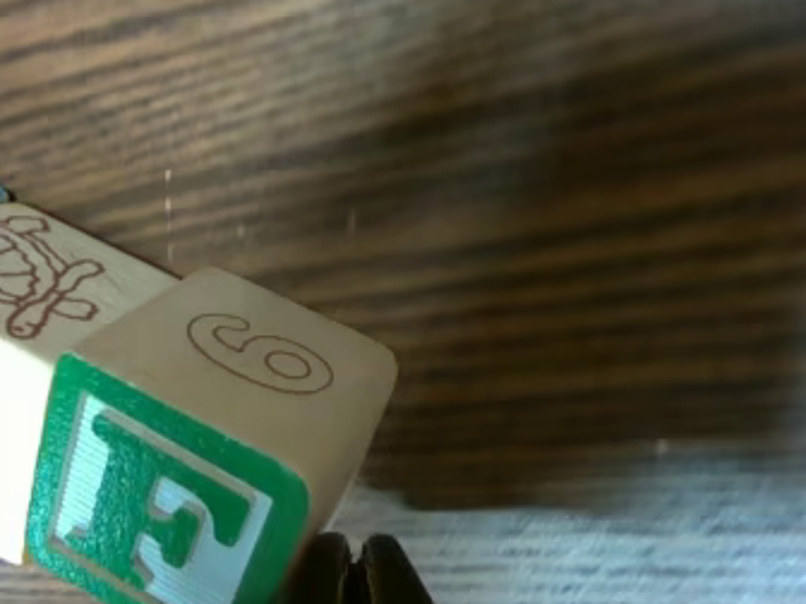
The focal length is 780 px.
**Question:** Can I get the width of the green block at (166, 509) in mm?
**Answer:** 29 millimetres.

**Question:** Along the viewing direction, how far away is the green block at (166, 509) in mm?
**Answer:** 80 millimetres.

